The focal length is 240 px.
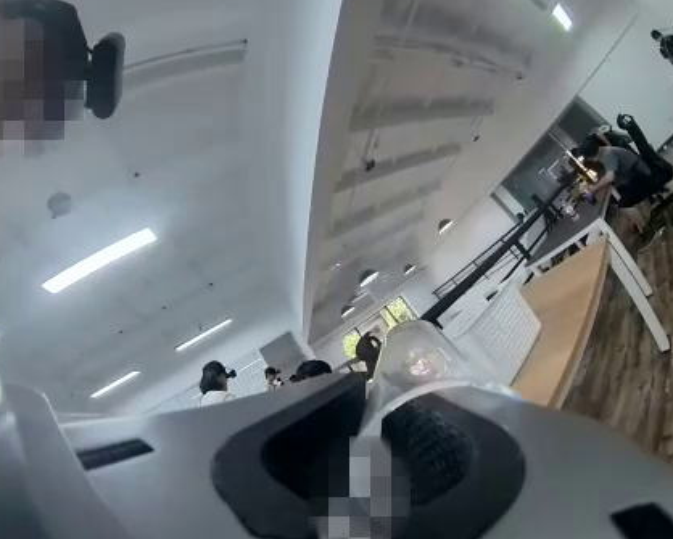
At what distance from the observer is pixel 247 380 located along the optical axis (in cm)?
520.2

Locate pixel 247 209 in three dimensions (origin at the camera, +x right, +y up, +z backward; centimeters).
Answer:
(-140.1, 90.4, -367.3)

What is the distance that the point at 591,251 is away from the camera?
29.96 inches

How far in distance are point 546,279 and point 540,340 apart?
67.2cm

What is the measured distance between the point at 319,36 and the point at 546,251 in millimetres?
2259

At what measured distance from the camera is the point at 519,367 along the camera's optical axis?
0.562m

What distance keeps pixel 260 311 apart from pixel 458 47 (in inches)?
252.68

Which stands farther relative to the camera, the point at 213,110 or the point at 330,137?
the point at 213,110

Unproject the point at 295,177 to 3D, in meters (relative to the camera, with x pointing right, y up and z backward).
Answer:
(-0.337, 0.719, -1.854)

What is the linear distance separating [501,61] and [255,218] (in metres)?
5.422

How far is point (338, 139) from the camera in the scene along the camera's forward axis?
1366 mm

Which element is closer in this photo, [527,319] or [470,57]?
[527,319]

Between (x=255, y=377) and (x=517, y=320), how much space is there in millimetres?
5695

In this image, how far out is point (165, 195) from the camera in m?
2.626

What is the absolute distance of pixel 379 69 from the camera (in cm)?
251.1

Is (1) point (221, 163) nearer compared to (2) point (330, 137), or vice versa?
(2) point (330, 137)

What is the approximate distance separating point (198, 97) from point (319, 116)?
1.620 meters

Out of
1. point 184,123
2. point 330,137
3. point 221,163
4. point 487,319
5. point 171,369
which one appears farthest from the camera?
point 171,369

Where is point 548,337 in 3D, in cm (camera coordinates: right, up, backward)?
(64.2, -22.5, -57.4)

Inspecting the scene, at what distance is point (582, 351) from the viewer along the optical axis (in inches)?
16.94

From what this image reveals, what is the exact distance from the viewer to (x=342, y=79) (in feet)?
3.282

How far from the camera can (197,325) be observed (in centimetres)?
518.6

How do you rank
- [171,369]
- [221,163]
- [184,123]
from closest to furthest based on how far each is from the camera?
1. [184,123]
2. [221,163]
3. [171,369]
